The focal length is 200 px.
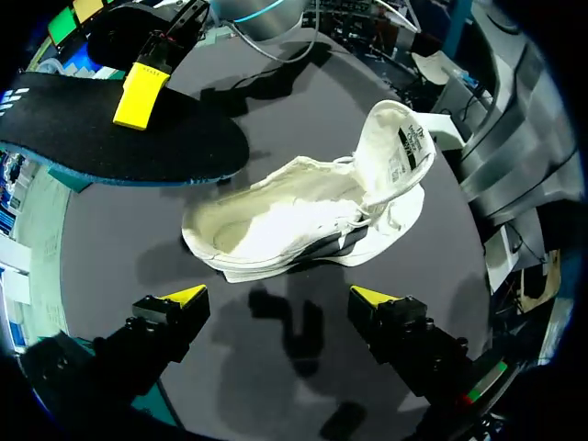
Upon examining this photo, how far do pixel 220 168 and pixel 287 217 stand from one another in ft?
0.396

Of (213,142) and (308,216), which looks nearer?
(213,142)

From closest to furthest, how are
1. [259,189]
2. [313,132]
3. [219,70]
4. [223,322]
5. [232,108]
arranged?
[259,189] < [223,322] < [313,132] < [232,108] < [219,70]

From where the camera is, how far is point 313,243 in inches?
6.41

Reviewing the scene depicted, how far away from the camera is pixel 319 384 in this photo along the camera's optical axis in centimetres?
18.4

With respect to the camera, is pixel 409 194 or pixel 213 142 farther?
pixel 409 194

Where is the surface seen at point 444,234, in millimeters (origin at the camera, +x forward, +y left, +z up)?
(242, -256, -24)

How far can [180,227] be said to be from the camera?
0.857ft

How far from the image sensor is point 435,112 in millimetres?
756

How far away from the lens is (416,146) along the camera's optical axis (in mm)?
100

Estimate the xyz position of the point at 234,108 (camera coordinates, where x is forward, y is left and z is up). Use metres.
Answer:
(0.342, 0.108, 0.227)

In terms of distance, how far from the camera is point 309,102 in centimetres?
34.0

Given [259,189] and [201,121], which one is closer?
[201,121]

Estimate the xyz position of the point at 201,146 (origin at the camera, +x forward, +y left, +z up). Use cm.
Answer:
(10.4, 5.2, 4.4)

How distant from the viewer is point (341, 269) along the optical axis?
9.26 inches

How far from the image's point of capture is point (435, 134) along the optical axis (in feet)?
1.908

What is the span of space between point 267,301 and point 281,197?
0.127 meters

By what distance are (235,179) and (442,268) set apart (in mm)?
352

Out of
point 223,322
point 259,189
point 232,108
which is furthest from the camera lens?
point 232,108

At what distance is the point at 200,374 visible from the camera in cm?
18.8

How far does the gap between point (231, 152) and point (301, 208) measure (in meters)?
0.118

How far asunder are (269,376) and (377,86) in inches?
24.24

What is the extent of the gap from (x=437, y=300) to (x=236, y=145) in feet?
1.071
